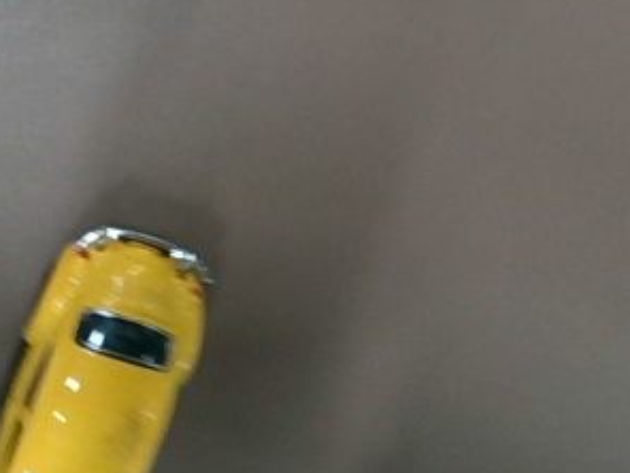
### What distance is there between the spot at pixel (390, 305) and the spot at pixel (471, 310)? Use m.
0.028 m

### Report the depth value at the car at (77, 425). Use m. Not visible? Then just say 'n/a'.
0.209 m

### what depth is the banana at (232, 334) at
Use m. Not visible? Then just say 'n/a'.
n/a

